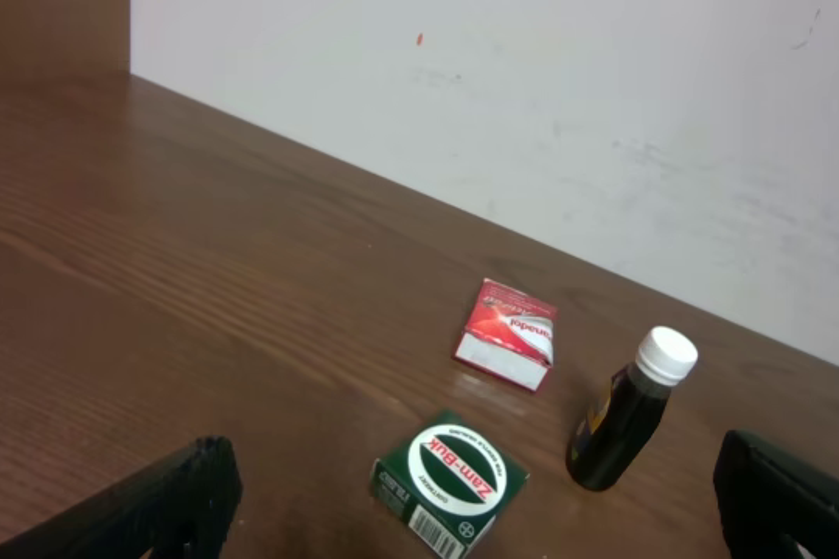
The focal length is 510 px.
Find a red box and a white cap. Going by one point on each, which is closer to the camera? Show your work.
Red box: at (504, 347), depth ≈ 36.6 cm
White cap: at (667, 350), depth ≈ 27.7 cm
Comparison: 27.7 < 36.6
Closer: white cap
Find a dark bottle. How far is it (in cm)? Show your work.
Pixel: (619, 426)
Edge pixels: (610, 393), (656, 428)
Apparent size = √((656 − 610)² + (428 − 393)²) = 58 px
Actual size ≈ 3.3 cm
Distance = focal length × actual size ÷ apparent size = 510 × 3.3 ÷ 58 = 29.0 cm
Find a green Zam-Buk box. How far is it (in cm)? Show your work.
Pixel: (446, 480)
Edge pixels: (407, 444), (491, 522)
Apparent size = √((491 − 407)² + (522 − 444)²) = 115 px
Actual size ≈ 5.8 cm
Distance = focal length × actual size ÷ apparent size = 510 × 5.8 ÷ 115 = 25.7 cm
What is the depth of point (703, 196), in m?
0.541
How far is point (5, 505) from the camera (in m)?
0.210
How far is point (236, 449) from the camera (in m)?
0.264
